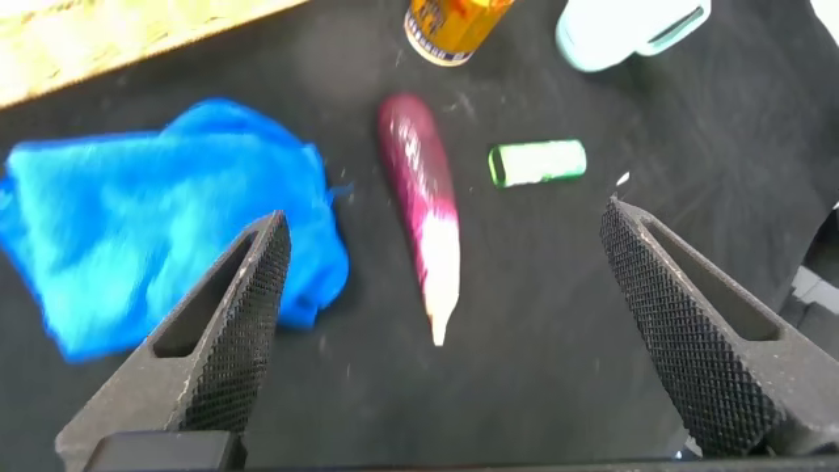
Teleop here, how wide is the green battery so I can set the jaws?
About 3.2 cm.

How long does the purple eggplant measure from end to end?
About 15.1 cm.

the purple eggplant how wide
About 3.5 cm.

